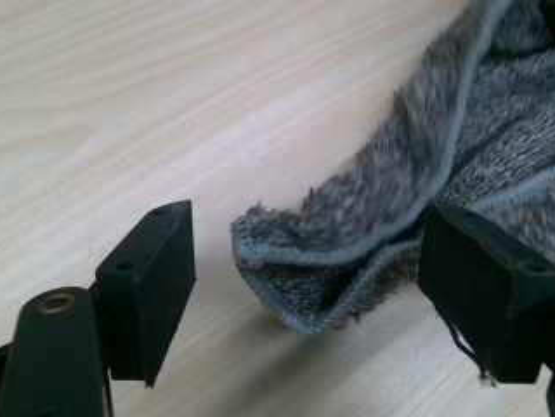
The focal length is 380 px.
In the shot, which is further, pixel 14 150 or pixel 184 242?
pixel 14 150

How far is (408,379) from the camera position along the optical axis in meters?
0.13

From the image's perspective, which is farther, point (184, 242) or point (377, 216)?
point (377, 216)

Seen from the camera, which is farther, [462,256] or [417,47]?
[417,47]

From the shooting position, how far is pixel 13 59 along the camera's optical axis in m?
0.17

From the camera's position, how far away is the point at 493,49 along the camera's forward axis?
0.613 ft

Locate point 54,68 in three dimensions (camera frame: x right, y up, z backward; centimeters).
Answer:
(-10.3, 6.5, -17.3)

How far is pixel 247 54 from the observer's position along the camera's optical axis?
18.7 centimetres

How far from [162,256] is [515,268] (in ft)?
0.22

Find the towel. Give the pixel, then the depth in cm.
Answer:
[325, 280], 12.0 cm

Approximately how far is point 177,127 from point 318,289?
0.10m

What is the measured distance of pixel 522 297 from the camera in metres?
0.07

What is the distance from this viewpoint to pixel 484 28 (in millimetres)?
160

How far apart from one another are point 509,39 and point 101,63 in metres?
0.20

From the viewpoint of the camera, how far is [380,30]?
203 mm

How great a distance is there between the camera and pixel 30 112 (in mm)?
162

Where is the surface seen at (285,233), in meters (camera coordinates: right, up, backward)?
(0.002, -0.008, -0.117)

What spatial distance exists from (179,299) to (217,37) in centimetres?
14.9
